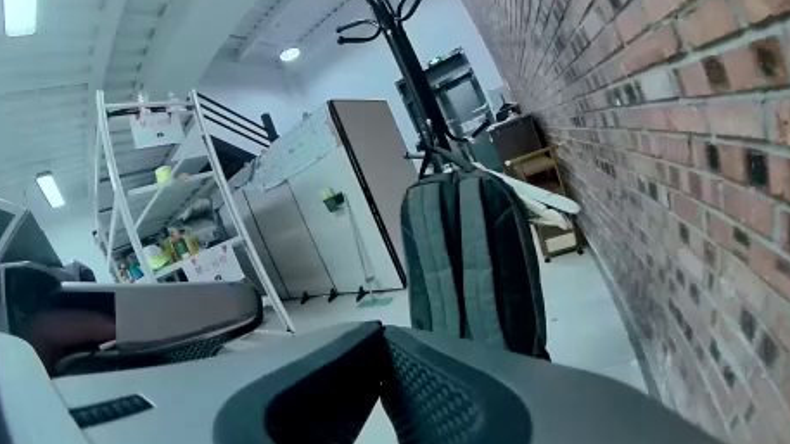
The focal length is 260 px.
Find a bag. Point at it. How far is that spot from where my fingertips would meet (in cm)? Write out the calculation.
Where the fingertips would meet: pixel (375, 321), depth ≈ 10.7 cm
Bag: pixel (474, 284), depth ≈ 44.6 cm
Ahead = object depth − fingertip depth = 44.6 − 10.7 = 33.9 cm
Right of the fingertips ≈ 15.6 cm
Down from the fingertips ≈ 10.1 cm
Distance = √(ahead² + right² + down²) = √(33.9² + 15.6² + 10.1²) = 38.7 cm
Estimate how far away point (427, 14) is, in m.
4.576
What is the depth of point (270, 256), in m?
2.982
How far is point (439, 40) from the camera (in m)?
4.635
